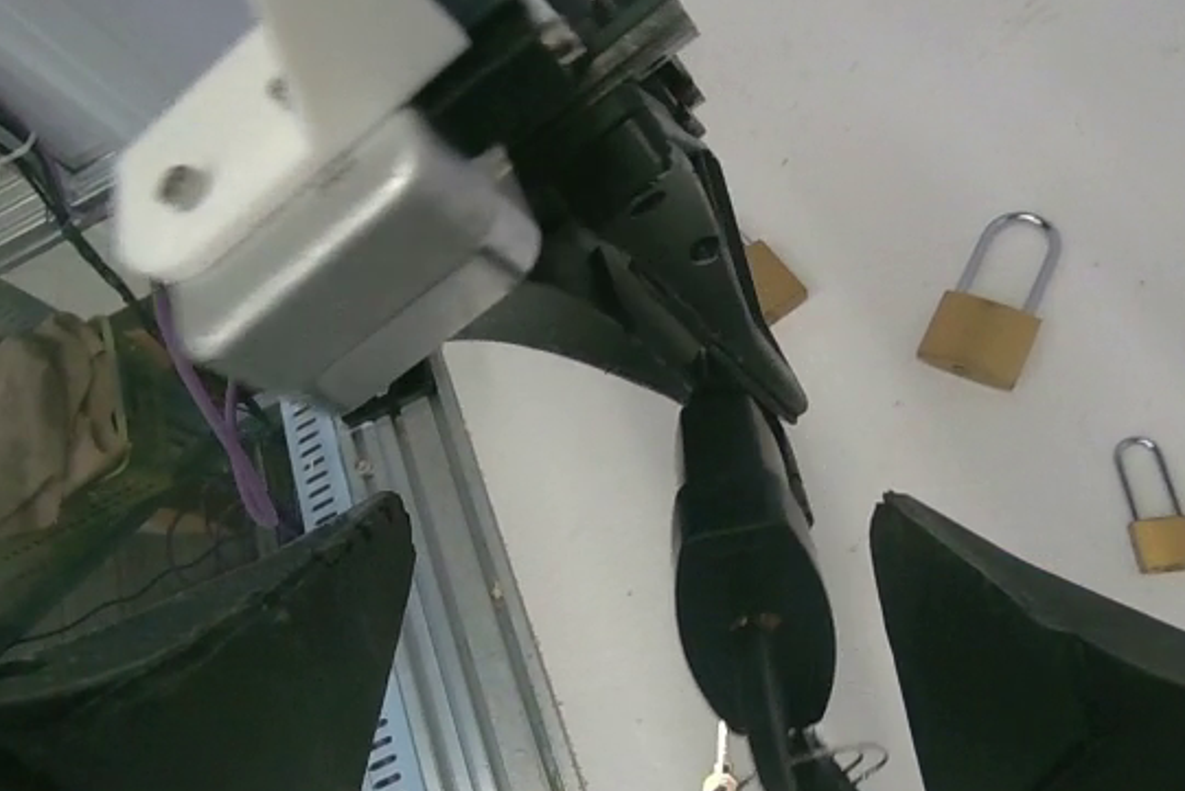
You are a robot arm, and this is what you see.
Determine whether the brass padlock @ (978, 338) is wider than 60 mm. Nope
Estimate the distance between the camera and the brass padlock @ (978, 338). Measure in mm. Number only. 489
